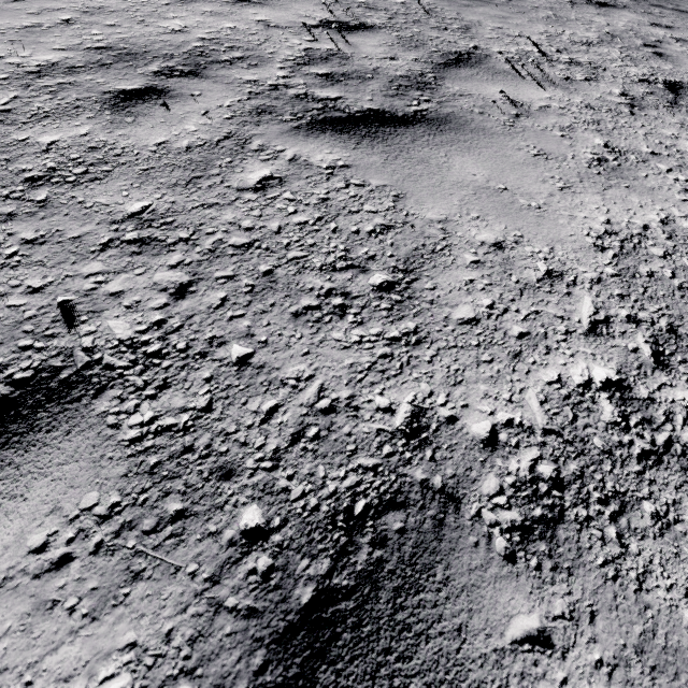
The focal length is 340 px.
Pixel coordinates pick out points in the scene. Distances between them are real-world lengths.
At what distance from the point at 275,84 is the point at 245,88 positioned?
226mm

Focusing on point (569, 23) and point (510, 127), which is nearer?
point (510, 127)

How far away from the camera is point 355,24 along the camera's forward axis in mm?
3336

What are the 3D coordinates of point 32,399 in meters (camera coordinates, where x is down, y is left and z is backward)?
(0.16, 0.90, -1.00)

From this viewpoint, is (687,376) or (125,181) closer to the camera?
(687,376)

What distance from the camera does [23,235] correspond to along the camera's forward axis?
4.39ft

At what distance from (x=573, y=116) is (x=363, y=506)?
10.6 ft

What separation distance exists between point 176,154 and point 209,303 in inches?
39.9

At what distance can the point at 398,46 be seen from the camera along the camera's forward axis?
3.14 m

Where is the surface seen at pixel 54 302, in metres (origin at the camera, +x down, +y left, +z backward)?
(-0.14, 1.00, -1.19)

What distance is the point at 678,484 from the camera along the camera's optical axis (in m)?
1.06

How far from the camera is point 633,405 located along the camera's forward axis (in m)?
1.20

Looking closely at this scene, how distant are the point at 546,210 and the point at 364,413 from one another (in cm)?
154

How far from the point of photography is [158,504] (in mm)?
887

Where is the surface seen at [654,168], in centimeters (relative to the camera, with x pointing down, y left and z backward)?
(-115, -203, -225)

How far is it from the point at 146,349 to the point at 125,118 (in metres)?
1.55

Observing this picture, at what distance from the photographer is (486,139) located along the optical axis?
7.29ft

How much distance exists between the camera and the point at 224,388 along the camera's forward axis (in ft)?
3.54

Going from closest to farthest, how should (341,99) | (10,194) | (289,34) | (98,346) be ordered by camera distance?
(98,346) < (10,194) < (341,99) < (289,34)

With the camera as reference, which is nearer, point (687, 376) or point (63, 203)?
point (687, 376)

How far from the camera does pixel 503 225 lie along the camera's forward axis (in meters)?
1.69

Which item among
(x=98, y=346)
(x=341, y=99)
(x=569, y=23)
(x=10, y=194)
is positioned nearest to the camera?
(x=98, y=346)

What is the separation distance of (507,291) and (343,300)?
700mm
